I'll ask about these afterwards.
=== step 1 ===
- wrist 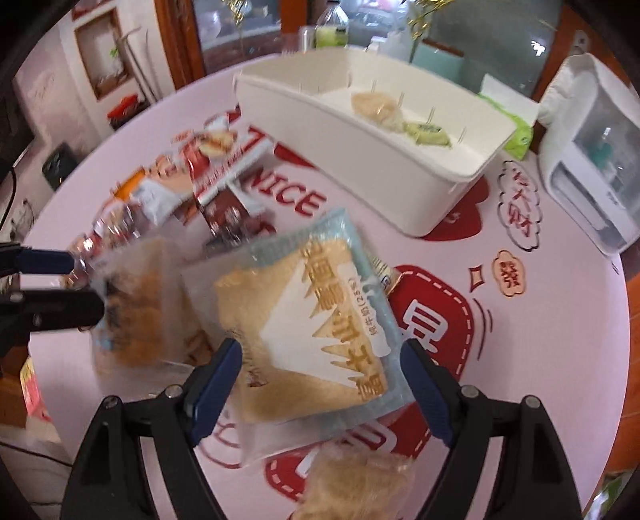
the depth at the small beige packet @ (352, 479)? Approximately 0.102 meters
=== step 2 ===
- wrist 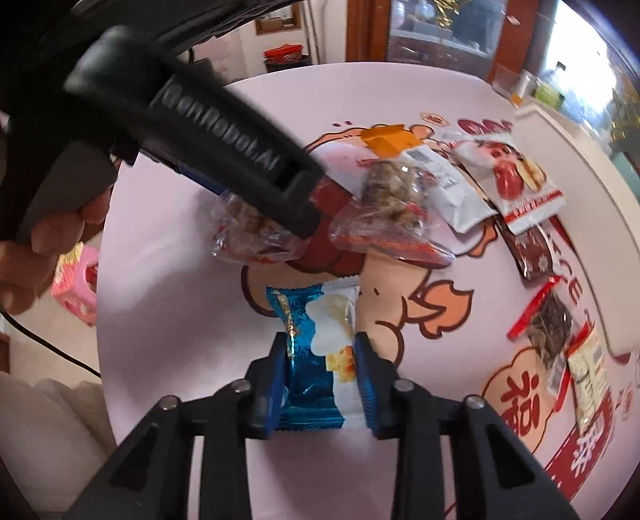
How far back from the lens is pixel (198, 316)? Approximately 0.138 meters
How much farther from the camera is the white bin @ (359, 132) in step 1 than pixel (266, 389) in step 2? 0.079 meters
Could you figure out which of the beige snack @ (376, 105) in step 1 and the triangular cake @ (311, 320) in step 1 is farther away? The beige snack
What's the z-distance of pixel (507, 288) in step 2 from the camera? Approximately 0.140 meters
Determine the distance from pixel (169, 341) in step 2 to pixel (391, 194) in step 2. Approximately 0.167 meters
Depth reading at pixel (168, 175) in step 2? Approximately 0.202 meters
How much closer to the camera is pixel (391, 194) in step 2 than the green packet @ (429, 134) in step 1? 0.129 meters
